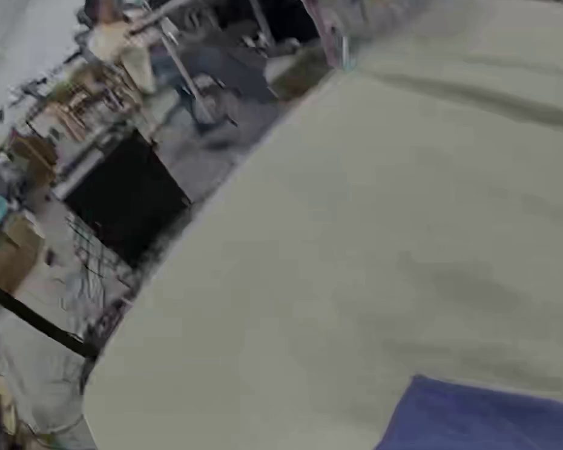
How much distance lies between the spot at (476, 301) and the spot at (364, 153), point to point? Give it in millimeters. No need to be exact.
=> 230 millimetres
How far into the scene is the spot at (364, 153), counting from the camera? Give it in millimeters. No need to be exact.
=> 400 millimetres
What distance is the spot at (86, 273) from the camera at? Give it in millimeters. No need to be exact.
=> 1518 millimetres
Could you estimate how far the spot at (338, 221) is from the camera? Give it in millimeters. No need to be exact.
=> 337 millimetres
